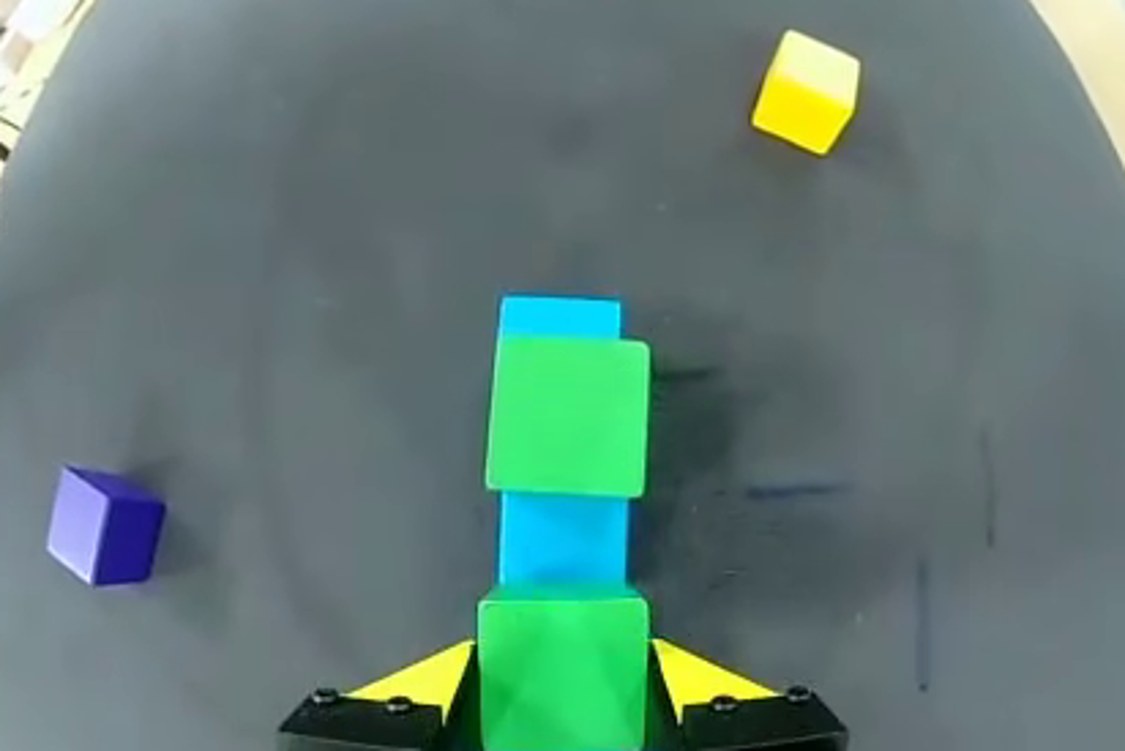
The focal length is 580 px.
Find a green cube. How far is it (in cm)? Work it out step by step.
Position in the image: (569, 424)
Edges: (491, 412), (644, 419)
Span in pixels = √((644 − 491)² + (419 − 412)²) = 153 px
True span ≈ 2.8 cm
Depth = focal length × true span ÷ span in pixels = 580 × 2.8 ÷ 153 = 10.6 cm
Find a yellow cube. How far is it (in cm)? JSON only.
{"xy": [804, 105], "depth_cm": 16.4}
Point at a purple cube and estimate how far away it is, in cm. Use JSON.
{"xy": [107, 520], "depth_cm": 13.1}
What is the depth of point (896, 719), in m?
0.15
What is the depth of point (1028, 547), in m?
0.16
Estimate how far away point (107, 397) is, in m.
0.17
